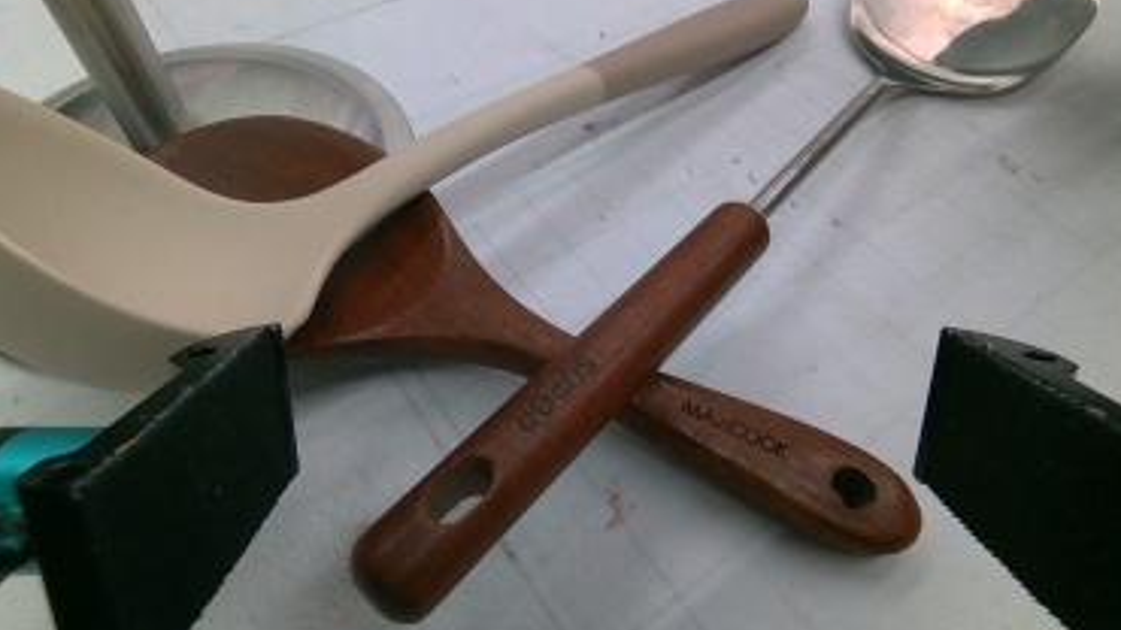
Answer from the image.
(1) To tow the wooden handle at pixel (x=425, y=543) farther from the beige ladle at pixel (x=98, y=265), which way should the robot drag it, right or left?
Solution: right
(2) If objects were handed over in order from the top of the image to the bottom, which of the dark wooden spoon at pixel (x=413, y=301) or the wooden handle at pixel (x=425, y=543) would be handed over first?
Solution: the dark wooden spoon
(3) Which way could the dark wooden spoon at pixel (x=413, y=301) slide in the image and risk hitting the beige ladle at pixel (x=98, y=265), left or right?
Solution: left
